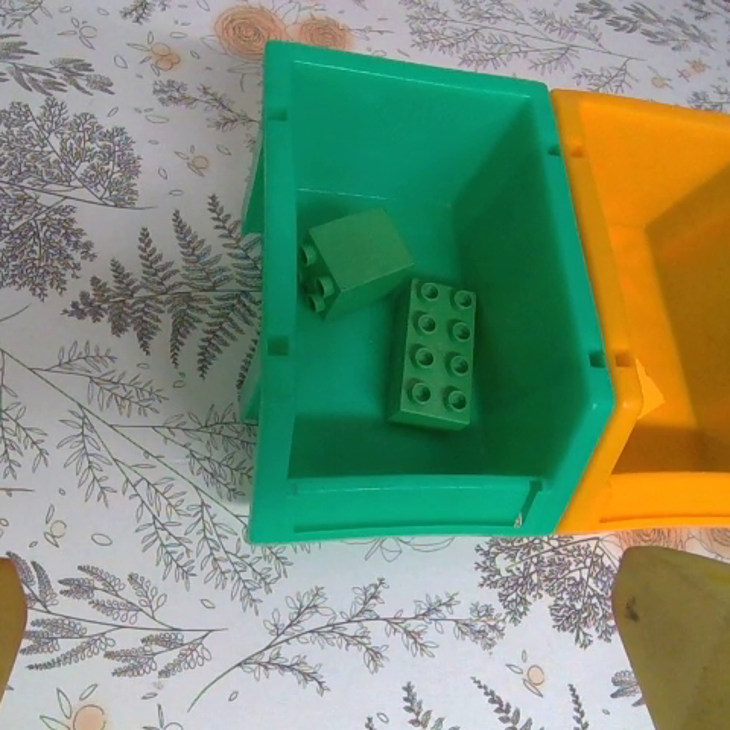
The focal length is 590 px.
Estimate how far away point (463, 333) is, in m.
0.263
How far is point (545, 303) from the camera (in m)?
0.225
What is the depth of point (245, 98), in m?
0.310
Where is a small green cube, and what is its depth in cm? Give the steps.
Location: (353, 259)
Edge pixels: (338, 219), (366, 302)
Apparent size = √((366 − 338)² + (302 − 219)²) = 88 px
Actual size ≈ 3.9 cm
Depth = focal length × actual size / apparent size = 590 × 3.9 / 88 = 26.1 cm
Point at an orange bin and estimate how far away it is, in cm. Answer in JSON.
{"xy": [677, 189], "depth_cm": 30.1}
